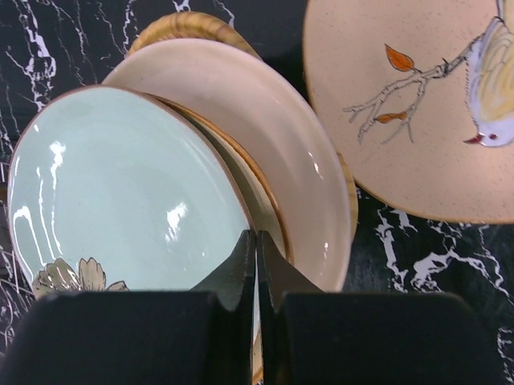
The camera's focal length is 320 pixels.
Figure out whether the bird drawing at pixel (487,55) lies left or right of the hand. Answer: right
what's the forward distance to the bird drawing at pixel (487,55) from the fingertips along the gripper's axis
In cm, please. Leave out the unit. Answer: 9.0
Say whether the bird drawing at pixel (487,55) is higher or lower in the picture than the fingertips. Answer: higher
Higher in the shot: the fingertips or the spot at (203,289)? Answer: the fingertips
